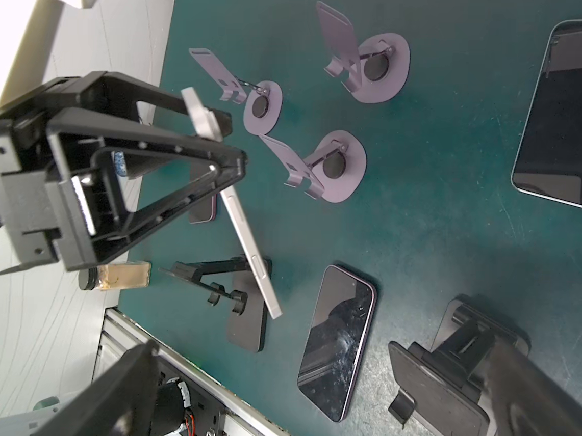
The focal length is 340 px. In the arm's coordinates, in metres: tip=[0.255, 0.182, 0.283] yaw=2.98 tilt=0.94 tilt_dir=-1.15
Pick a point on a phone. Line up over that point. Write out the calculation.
Phone: at (347, 295)
Where the gripper would land: (506, 305)
Gap right in the picture ≈ -0.161 m
Gap up in the picture ≈ 0.002 m
Picture right, in the arm's axes = (cos(yaw), sin(yaw)) = (cos(2.98), sin(2.98)) = (-0.987, 0.161)
Picture up, in the arm's axes = (-sin(yaw), cos(yaw)) = (-0.161, -0.987)
Move = gap right × picture right + gap up × picture up = -0.161 × (-0.987, 0.161) + 0.002 × (-0.161, -0.987) = (0.159, -0.028) m
Target = tip + move = (0.255, 0.182) + (0.159, -0.028) = (0.414, 0.154) m
Length of the move = √(0.159² + (-0.028)²) = 0.161 m
Already lined up (within 0.02 m)? 0.161 ≥ 0.02, so no
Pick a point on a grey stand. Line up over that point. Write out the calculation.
Grey stand: at (374, 61)
Where the gripper would land: (506, 305)
Gap right in the picture ≈ -0.109 m
Gap up in the picture ≈ 0.260 m
Picture right, in the arm's axes = (cos(yaw), sin(yaw)) = (cos(2.98), sin(2.98)) = (-0.987, 0.161)
Picture up, in the arm's axes = (-sin(yaw), cos(yaw)) = (-0.161, -0.987)
Move = gap right × picture right + gap up × picture up = -0.109 × (-0.987, 0.161) + 0.260 × (-0.161, -0.987) = (0.066, -0.274) m
Target = tip + move = (0.255, 0.182) + (0.066, -0.274) = (0.321, -0.092) m
Length of the move = √(0.066² + (-0.274)²) = 0.282 m
Already lined up (within 0.02 m)? 0.282 ≥ 0.02, so no
